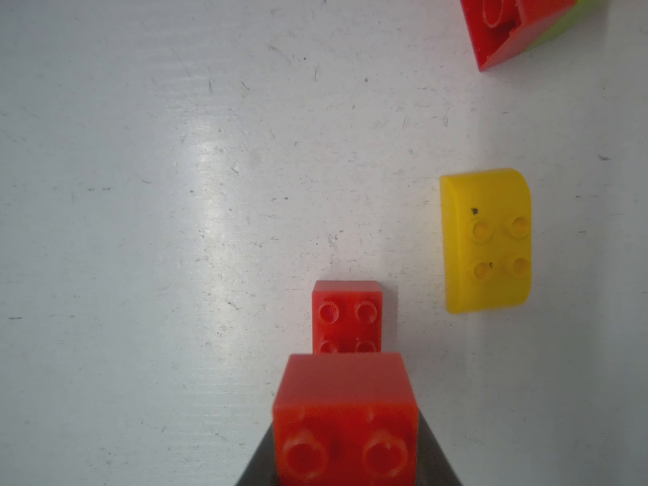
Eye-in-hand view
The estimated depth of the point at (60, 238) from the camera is 13.5 centimeters.
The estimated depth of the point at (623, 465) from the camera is 15.0 centimeters.
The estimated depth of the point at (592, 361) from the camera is 14.3 centimeters.
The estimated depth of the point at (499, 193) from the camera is 11.7 centimeters.
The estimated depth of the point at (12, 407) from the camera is 14.4 centimeters.
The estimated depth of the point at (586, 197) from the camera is 13.5 centimeters.
